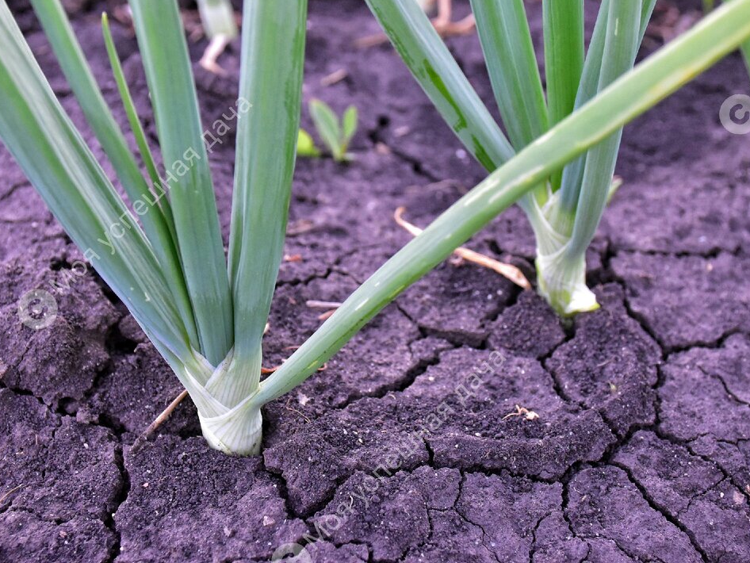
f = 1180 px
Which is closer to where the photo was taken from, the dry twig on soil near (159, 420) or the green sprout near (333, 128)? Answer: The dry twig on soil
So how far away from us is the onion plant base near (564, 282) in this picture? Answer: 427 millimeters
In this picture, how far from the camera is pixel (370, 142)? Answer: 540 millimeters
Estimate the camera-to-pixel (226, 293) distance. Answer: 351 millimeters
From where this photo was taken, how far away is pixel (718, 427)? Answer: 402 millimeters
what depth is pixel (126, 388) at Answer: 397 millimeters
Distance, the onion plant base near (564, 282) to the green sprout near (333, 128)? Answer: 137 millimeters
